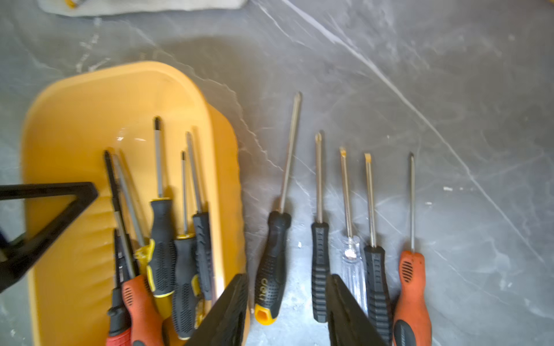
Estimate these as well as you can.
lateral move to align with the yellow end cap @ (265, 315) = left 1.3 cm
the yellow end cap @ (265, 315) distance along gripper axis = 3.1 cm
